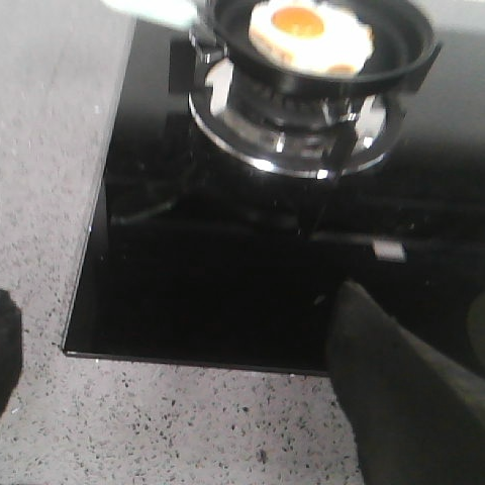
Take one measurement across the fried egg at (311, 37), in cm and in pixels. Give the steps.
Real size ≈ 9.1 cm
Opposite edges: (249, 30), (372, 44)
Size in pixels = √((372 − 249)² + (44 − 30)²) = 124 px
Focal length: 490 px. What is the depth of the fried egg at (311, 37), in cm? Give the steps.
Depth = focal length × real size / size in pixels = 490 × 9.1 / 124 = 36.0 cm
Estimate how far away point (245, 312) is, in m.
0.294
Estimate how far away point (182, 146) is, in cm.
38.4
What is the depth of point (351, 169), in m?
0.371
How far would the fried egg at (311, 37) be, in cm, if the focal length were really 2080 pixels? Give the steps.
Depth = focal length × real size / size in pixels = 2080 × 9.1 / 124 = 152.6 cm
